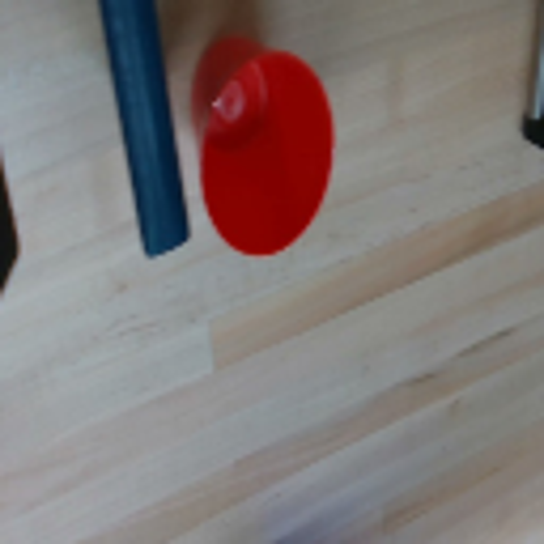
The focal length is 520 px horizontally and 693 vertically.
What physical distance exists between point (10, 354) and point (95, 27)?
0.154 meters

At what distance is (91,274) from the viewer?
320 millimetres

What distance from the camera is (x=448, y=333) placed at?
1.496 feet

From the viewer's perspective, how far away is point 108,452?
36.7cm

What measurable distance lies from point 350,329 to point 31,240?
0.761 feet

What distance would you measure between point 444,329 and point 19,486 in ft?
1.108

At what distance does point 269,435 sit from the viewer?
0.414m

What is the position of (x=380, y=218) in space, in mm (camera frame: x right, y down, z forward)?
(79, -28, 385)

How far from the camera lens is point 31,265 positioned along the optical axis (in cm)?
30.6

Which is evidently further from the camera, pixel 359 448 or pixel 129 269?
pixel 359 448

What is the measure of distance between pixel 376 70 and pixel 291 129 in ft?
0.276

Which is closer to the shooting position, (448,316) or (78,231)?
(78,231)

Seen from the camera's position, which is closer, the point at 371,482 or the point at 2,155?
the point at 2,155

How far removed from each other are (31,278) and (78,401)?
7.3 centimetres

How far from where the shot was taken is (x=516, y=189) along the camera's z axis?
42.7 centimetres

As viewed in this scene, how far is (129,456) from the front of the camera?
0.374 m

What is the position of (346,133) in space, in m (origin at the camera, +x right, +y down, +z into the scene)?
(0.049, -0.068, 0.351)

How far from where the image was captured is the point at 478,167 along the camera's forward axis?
1.326 feet

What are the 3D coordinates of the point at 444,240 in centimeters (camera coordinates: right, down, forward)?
(13.5, -1.8, 41.7)

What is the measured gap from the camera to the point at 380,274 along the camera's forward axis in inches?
15.89

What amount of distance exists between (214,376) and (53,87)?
17.8 centimetres
